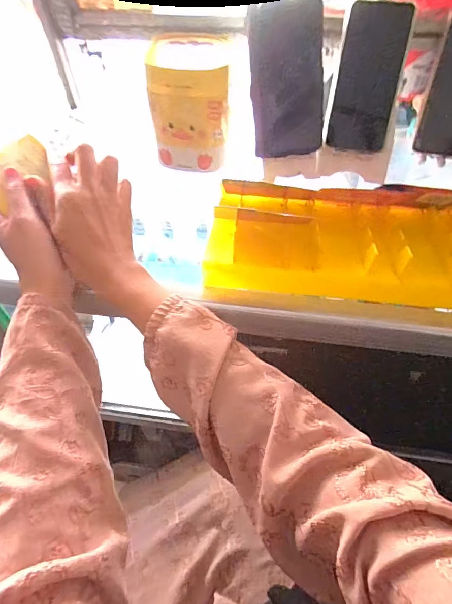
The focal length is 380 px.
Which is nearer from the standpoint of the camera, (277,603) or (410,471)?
(410,471)

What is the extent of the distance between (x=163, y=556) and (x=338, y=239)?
53.5cm

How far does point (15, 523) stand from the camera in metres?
0.27

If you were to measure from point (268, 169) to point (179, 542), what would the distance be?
568 mm

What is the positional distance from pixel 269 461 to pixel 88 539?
151mm

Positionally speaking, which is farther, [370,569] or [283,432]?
[283,432]

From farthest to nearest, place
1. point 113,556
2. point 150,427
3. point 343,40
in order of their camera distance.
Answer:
1. point 150,427
2. point 343,40
3. point 113,556

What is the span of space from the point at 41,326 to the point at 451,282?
0.38 metres

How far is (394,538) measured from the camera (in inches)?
9.13

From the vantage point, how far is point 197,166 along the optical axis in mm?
518

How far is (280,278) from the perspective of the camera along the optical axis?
1.236 ft

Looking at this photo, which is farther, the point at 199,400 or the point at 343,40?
the point at 343,40

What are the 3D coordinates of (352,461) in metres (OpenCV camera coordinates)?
(0.090, 0.113, 0.274)

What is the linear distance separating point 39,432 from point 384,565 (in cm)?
25.4

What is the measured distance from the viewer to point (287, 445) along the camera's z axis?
11.61 inches

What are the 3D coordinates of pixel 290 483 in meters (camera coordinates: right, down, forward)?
(0.048, 0.133, 0.283)

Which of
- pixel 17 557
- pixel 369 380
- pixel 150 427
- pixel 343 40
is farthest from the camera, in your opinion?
pixel 369 380

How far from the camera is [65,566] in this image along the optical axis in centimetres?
25.6

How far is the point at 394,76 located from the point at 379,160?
0.310 feet

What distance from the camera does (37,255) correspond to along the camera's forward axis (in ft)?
1.15

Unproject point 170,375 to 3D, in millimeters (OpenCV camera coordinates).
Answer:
(-50, 66, 344)

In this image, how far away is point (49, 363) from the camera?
32.7 cm

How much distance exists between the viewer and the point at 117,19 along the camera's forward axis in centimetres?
48.7
